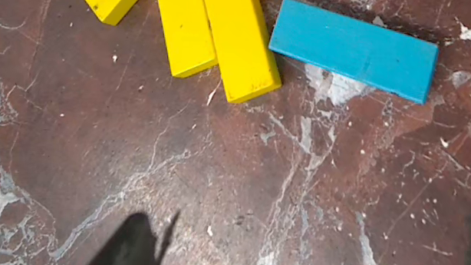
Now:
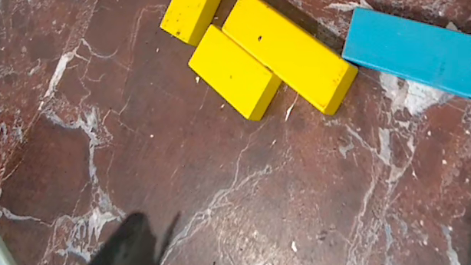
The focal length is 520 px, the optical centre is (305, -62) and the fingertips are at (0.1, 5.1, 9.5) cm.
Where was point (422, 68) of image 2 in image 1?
[348, 62]
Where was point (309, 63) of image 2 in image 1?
[244, 50]
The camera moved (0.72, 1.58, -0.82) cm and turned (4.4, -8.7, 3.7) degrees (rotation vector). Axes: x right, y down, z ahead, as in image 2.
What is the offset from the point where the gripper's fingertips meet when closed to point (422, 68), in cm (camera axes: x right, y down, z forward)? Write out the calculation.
In image 1: (348, 62)
Lens distortion: small
With the camera's turn undone = (348, 62) rotated by (-4.4, 8.7, -3.7) degrees = (441, 103)
Shift in y = 103 - 68 = 35 px
Pixels from centre = 103 - (-62) = 165 px
Depth = (focal length * move down - pixels from centre * move ahead) / shift = (520 * 1.58 - 165 * (-0.82)) / 35 = (821.6 - (-135.3)) / 35 = 956.9 / 35 = 27.3 cm
Right of the camera ≈ 6.2 cm
Down from the camera ≈ 6.3 cm
Offset = (right, down, depth) - fingertips = (6.2, 6.3, 27.3) - (0.1, 5.1, 9.5) = (6.1, 1.2, 17.8) cm
Between the fingers? no
